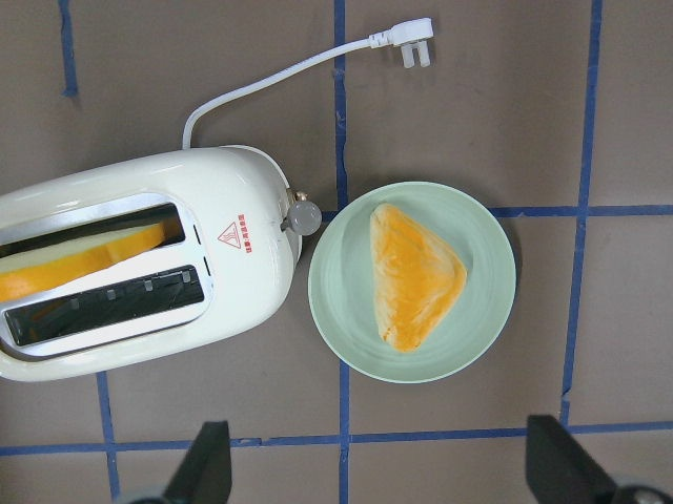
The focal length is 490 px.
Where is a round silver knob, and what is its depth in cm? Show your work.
Pixel: (305, 216)
Edges: (297, 235), (310, 201)
Apparent size = √((310 - 297)² + (235 - 201)²) = 36 px
True size ≈ 2.5 cm
Distance = focal length · true size / apparent size = 490 · 2.5 / 36 = 34.0 cm
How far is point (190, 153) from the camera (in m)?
0.305
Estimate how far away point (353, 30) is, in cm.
43.6
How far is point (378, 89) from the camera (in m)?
0.447
